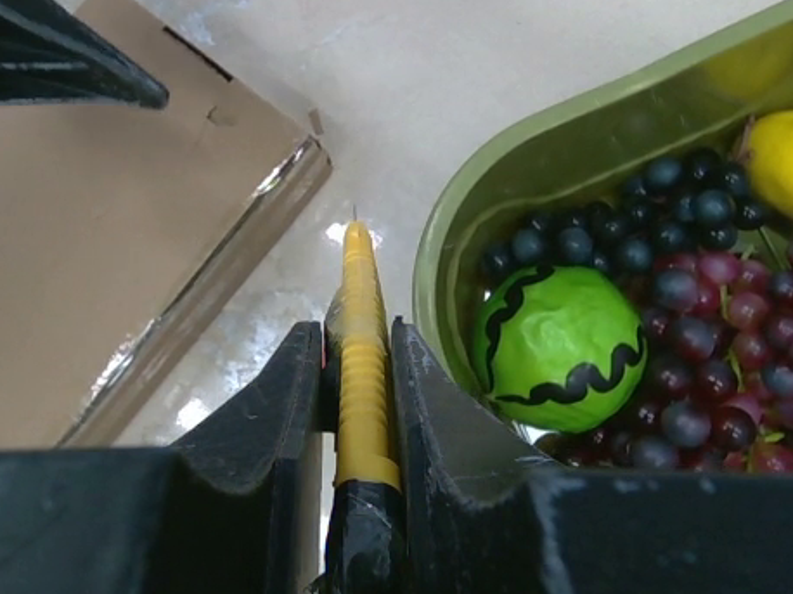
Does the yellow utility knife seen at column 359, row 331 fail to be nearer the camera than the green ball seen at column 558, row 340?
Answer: No
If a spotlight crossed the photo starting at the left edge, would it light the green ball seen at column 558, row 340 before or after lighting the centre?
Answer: After
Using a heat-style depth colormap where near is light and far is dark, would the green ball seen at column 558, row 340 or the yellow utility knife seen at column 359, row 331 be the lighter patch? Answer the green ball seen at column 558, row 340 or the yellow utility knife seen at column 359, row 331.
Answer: The yellow utility knife
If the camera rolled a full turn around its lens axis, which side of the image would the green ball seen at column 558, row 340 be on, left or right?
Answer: Right
